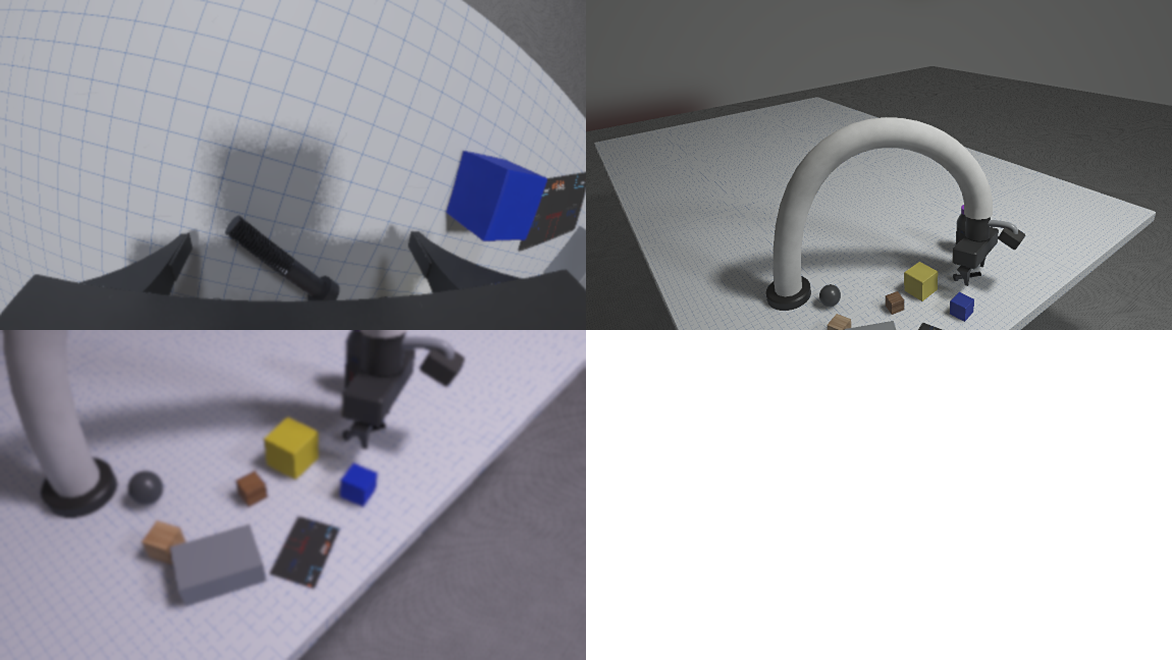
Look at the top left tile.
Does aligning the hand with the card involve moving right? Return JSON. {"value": true}
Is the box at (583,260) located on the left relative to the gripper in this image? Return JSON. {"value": false}
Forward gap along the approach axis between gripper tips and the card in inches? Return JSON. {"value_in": 1.7}
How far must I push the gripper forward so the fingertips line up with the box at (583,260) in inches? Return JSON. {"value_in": 0.9}
